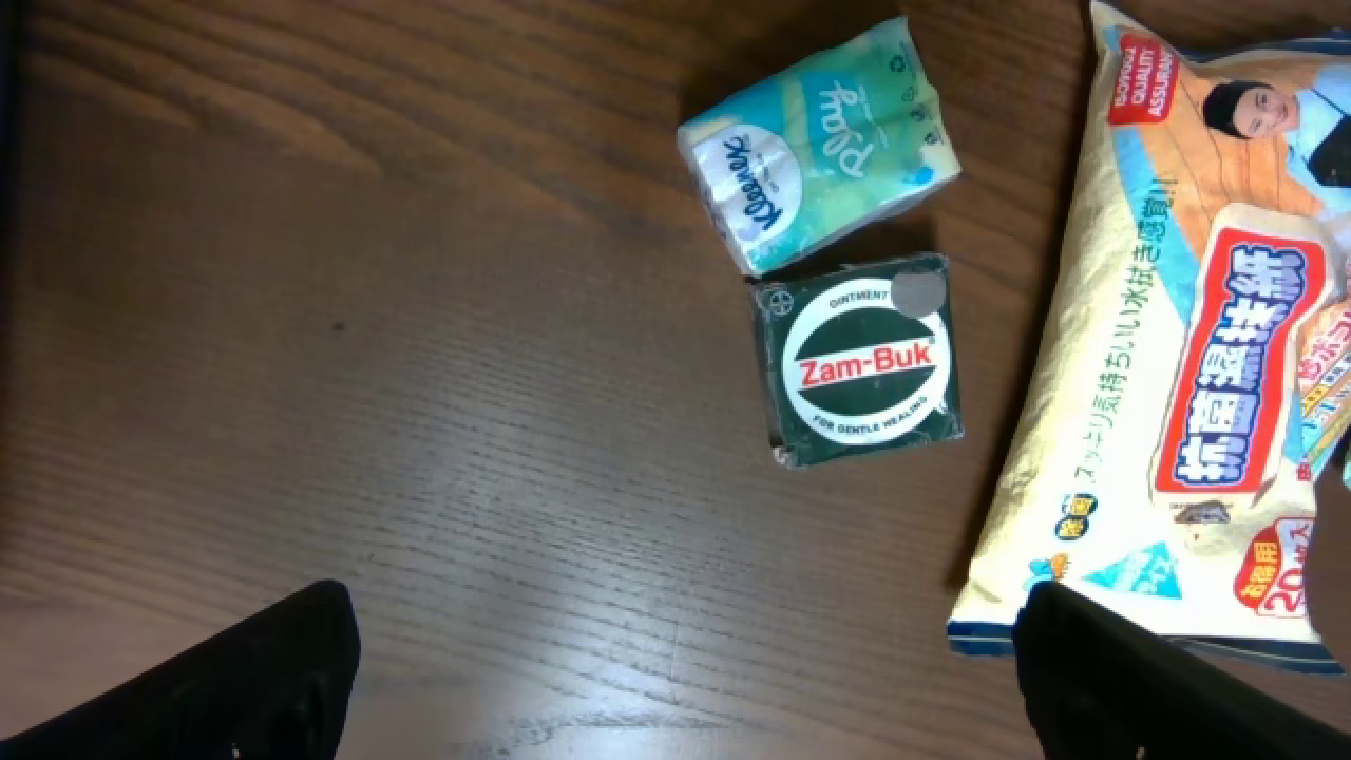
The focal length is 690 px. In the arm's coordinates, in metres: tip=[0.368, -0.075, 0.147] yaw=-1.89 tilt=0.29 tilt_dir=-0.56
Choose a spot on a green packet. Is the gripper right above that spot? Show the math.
Green packet: pixel (855, 349)
Where the gripper would land: (647, 399)
Offset right in the picture ~ 0.066 m
Offset up in the picture ~ 0.022 m
Picture right, in the arm's axes = (cos(yaw), sin(yaw)) = (cos(-1.89), sin(-1.89)) = (-0.314, -0.949)
Picture up, in the arm's axes = (-sin(yaw), cos(yaw)) = (0.949, -0.314)
Move = offset right * picture right + offset up * picture up = 0.066 * (-0.314, -0.949) + 0.022 * (0.949, -0.314) = (0.000, -0.070) m
Target = tip + move = (0.368, -0.075) + (0.000, -0.070) = (0.368, -0.145) m
Distance to move = sqrt(0.000**2 + (-0.070)**2) = 0.070 m
Lined up (within 0.02 m)? 0.070 >= 0.02, so no
